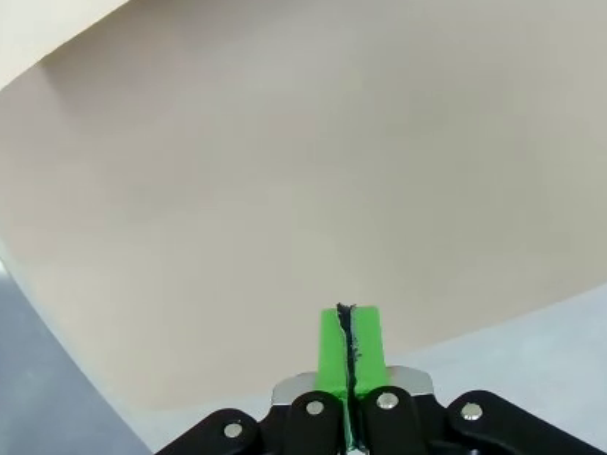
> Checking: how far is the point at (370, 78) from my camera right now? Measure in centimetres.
34.5 centimetres
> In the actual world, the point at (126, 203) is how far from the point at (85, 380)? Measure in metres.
1.716 metres
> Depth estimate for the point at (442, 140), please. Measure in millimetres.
360 millimetres
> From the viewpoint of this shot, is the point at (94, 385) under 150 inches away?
Yes
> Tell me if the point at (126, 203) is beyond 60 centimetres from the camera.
No
